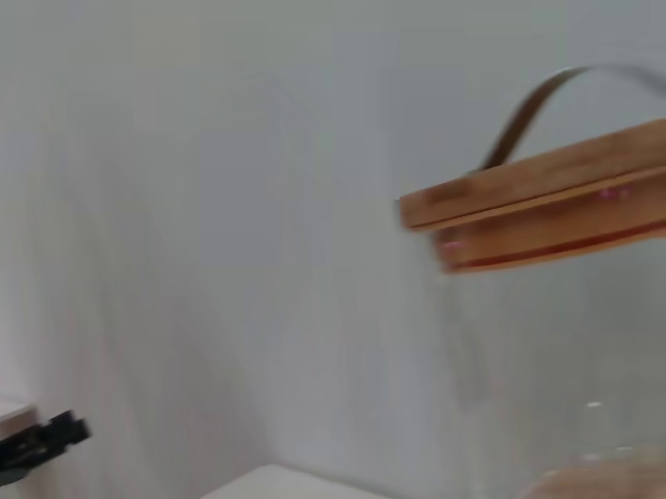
> What's the camera's distance to pixel <389, 187> (meters)?
Around 0.577 metres.
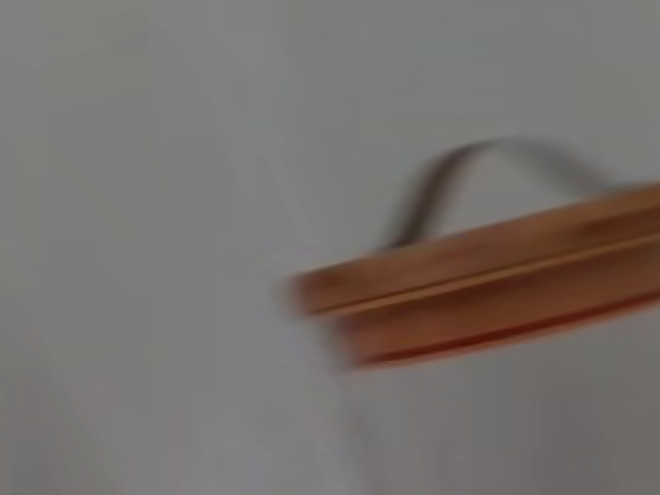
> What's the camera's distance to pixel <305, 176> (meters)?
Around 0.474 metres.
